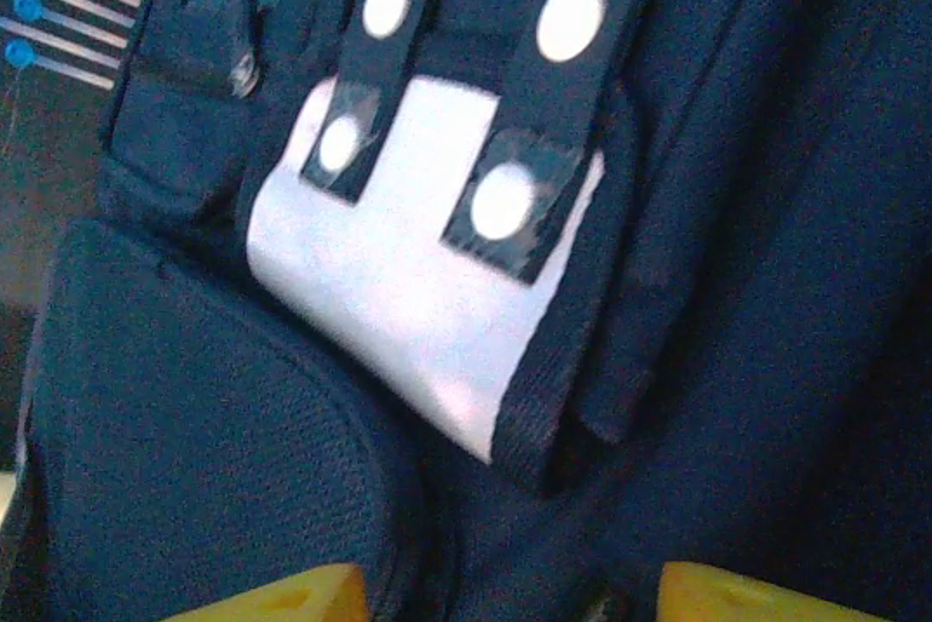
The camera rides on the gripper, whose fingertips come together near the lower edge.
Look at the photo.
Question: Give me the range from the camera to the bag located at <203, 391>.
Answer: Roughly 6.4 in from the viewpoint.

Question: How far must the arm move sideways so the gripper is aligned with the bag located at <203, 391>?
Answer: Best guess: 2.9 in to the left.

